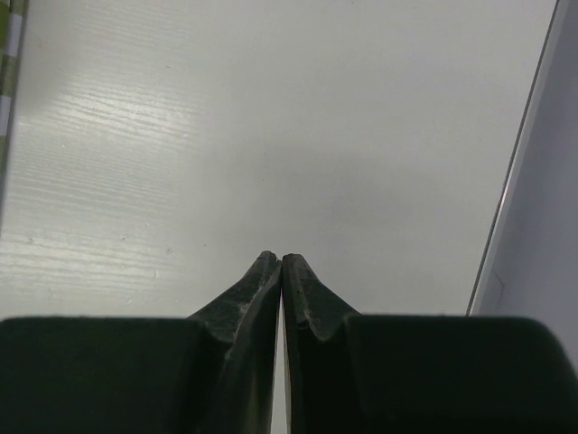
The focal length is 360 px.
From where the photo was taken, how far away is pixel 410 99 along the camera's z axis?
0.272 meters

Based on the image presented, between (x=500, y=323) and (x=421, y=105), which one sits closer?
(x=500, y=323)

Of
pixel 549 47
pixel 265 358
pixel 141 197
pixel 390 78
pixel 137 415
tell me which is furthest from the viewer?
pixel 549 47

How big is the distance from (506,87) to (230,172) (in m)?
0.235

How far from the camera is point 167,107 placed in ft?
0.779

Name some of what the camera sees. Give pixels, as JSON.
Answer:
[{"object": "cloth", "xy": [7, 54]}]

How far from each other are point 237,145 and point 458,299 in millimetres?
235

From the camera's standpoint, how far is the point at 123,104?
0.759 feet

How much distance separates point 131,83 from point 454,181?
25.6 cm

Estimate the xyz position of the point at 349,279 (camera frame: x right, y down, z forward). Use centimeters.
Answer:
(5.1, 5.3, 28.9)

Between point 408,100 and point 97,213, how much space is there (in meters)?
0.242

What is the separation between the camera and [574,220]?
0.290m

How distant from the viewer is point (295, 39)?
247 millimetres

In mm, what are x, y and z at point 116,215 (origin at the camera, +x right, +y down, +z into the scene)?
(-117, 1, 243)

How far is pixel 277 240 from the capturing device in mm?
270

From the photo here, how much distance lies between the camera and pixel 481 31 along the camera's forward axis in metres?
0.275

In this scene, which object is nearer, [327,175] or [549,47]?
[327,175]

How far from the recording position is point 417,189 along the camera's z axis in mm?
287
